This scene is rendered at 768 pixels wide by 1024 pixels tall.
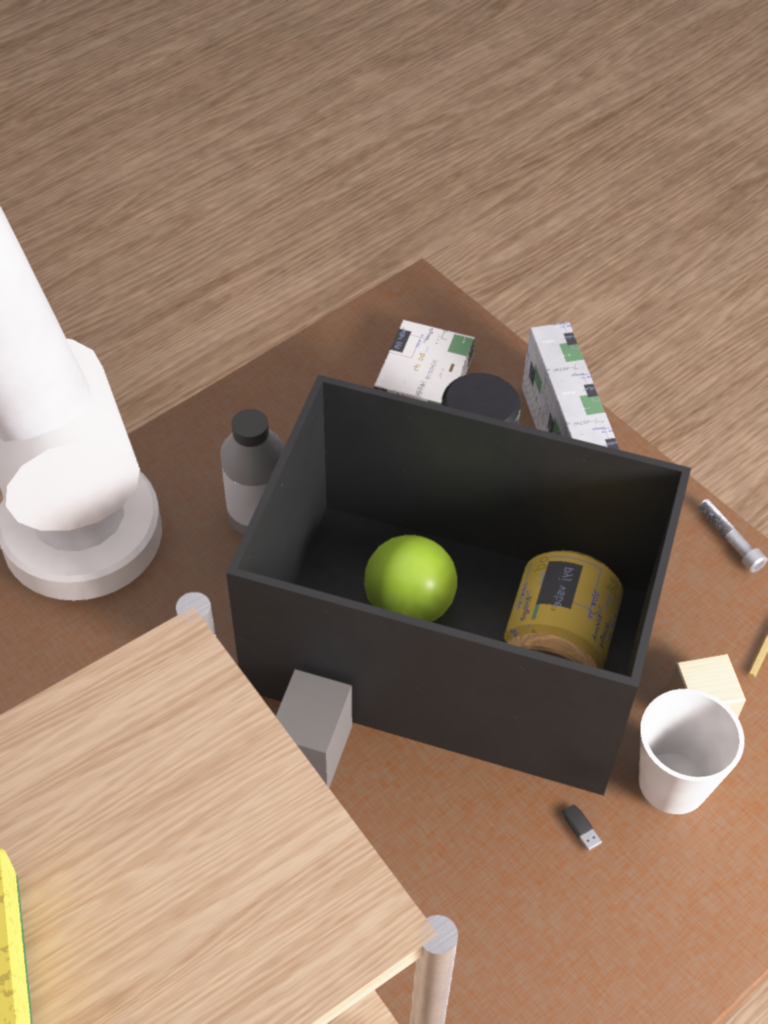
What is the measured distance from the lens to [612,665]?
1182 millimetres

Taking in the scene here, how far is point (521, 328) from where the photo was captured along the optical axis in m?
2.589

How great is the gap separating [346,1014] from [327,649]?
318 mm

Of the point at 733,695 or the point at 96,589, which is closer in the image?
the point at 733,695

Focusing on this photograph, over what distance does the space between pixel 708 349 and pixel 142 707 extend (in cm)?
202.0

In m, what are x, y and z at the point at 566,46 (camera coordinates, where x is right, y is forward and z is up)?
(0.391, 3.083, 0.997)

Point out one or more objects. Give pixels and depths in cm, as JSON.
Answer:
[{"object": "bolt", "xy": [734, 537], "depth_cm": 124.6}, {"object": "box", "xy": [424, 362], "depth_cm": 134.6}]

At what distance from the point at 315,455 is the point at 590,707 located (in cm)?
31.8

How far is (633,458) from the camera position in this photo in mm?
1098

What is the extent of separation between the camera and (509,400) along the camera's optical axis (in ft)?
3.916

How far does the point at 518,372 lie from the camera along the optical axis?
54.16 inches

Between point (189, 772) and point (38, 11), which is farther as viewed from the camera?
point (38, 11)

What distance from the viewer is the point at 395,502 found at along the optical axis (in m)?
1.236

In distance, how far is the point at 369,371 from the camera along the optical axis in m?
1.374

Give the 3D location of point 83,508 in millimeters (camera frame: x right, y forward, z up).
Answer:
(-237, 1135, 3)

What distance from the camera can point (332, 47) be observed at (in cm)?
306.9

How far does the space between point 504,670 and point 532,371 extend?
1.266 feet

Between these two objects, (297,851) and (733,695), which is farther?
(733,695)
